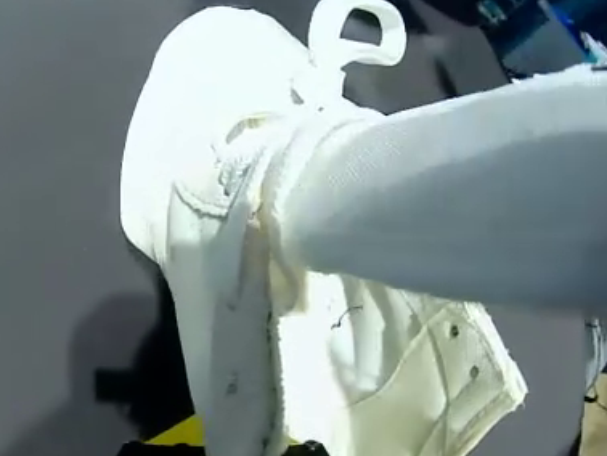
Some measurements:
Question: how far away is the spot at pixel (x=73, y=206) from the spot at pixel (x=65, y=333)
Use mm.
Answer: 69

Question: How far into the scene is the spot at pixel (x=73, y=206), counting from the camera? Use mm.
Answer: 152

Question: please estimate depth for the spot at pixel (x=140, y=190)
Use mm.
Answer: 159

Question: Can you tell how far the spot at pixel (x=65, y=366) is from the camera? Use mm.
Answer: 131

Question: Is the distance from the camera to the spot at pixel (x=65, y=333) greater than the distance to the spot at pixel (x=126, y=172)? (Y/N)
Answer: N

Question: Need depth of the spot at pixel (x=116, y=373) from the camera. Use mm.
Answer: 139

Question: distance camera the spot at pixel (x=511, y=323)
Use mm.
Answer: 224

